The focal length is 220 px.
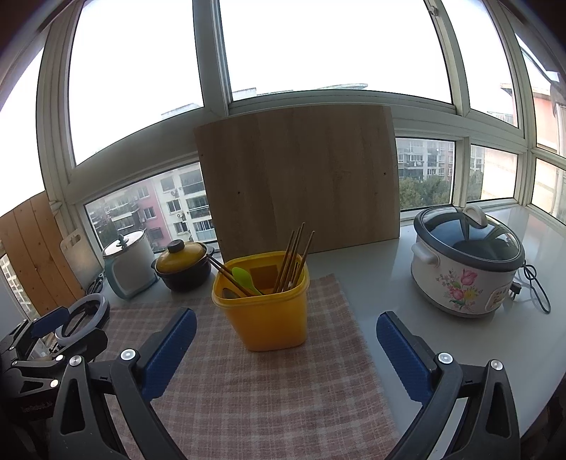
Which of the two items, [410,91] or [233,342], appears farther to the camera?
[410,91]

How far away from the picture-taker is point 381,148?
0.53m

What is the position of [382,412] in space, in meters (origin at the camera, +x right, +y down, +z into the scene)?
(0.136, 0.233, 0.215)

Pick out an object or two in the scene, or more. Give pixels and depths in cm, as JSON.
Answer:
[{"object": "big wooden board", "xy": [301, 177], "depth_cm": 54.8}, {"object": "white tabletop", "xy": [460, 340], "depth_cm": 27.4}, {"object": "flowered rice cooker", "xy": [465, 272], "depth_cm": 26.8}]

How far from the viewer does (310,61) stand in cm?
49.1

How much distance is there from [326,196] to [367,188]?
0.406 ft

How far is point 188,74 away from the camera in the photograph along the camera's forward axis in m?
0.45

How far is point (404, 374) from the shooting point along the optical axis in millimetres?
73

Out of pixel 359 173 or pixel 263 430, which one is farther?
pixel 359 173

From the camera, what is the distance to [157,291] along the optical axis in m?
0.56

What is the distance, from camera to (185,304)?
49.4cm

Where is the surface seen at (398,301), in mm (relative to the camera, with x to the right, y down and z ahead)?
(238, 117, 404)

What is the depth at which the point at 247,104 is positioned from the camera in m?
0.52

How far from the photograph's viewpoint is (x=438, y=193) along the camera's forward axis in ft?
2.38

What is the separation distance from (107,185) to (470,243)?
1.04 m

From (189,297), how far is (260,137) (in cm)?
45.2

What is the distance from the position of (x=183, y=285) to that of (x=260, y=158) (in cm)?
38.7

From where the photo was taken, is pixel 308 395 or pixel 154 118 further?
pixel 154 118
